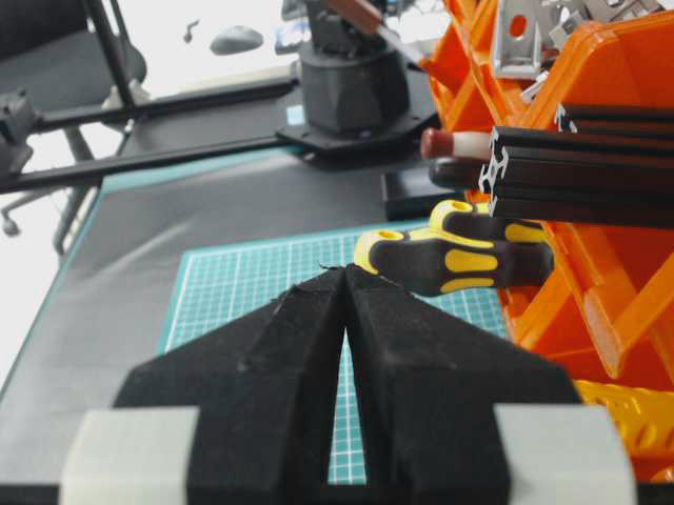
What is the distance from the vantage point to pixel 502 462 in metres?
0.062

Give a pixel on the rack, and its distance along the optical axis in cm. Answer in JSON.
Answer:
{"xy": [590, 296], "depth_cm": 17.4}

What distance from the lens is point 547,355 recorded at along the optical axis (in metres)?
0.277

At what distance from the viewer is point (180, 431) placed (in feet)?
0.214

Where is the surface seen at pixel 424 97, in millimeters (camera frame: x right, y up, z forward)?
(100, 179, 741)

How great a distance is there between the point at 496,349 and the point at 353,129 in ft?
2.090

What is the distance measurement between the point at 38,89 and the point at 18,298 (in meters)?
1.164

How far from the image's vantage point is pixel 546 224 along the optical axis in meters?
0.212

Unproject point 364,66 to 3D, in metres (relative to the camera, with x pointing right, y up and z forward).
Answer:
(0.031, 0.190, 0.666)

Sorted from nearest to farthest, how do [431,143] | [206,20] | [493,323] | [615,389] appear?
[615,389] → [431,143] → [493,323] → [206,20]

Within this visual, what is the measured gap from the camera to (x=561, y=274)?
0.265 metres

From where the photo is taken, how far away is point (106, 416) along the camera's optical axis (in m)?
0.068

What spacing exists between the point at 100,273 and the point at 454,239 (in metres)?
0.418

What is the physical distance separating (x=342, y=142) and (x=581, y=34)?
485 millimetres

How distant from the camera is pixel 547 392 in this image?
7.0cm

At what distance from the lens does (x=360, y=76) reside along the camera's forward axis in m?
0.670

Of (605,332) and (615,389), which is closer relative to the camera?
(605,332)

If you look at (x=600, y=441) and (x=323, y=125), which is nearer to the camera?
(x=600, y=441)
